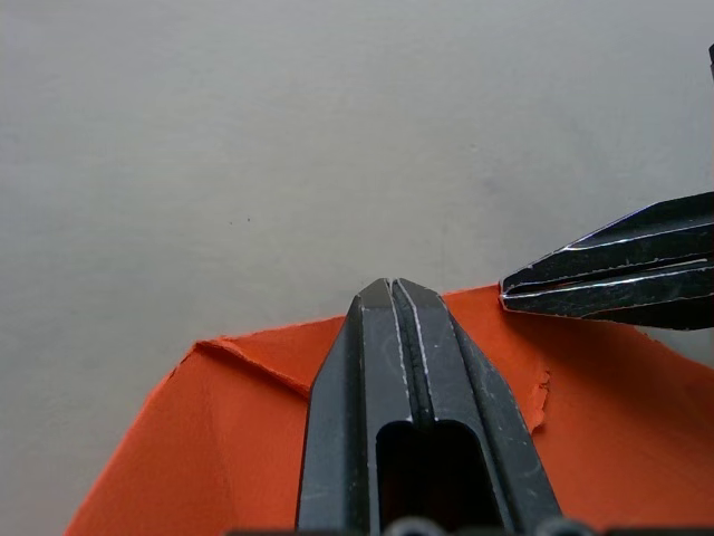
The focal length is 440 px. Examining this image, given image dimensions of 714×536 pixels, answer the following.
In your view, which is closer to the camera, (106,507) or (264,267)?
(106,507)

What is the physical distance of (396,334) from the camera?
7.0 centimetres

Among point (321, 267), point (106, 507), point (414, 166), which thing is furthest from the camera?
point (414, 166)

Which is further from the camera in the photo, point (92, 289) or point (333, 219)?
point (333, 219)

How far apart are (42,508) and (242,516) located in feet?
0.108

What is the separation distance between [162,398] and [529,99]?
176mm

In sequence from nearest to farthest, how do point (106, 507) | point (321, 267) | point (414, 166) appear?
point (106, 507)
point (321, 267)
point (414, 166)

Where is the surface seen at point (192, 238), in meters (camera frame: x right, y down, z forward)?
(-0.039, -0.007, 0.104)

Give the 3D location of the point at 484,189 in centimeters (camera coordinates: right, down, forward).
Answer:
(4.4, -2.6, 14.8)

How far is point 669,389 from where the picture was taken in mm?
125

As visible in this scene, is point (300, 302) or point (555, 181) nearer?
point (300, 302)

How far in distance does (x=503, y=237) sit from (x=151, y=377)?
0.108 m

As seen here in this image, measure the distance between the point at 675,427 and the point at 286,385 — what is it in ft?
0.347

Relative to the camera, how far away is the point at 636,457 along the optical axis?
10.7cm

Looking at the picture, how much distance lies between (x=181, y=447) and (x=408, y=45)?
15.8cm

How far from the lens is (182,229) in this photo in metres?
0.104

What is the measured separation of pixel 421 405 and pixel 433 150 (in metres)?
0.107

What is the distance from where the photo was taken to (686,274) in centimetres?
10.3

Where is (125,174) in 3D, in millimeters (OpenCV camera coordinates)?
(-56, -22, 106)

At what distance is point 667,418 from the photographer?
11.7 cm

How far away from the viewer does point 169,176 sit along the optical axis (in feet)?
0.357

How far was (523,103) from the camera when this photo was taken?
18.0 cm

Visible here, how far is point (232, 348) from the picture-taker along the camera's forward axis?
0.088m
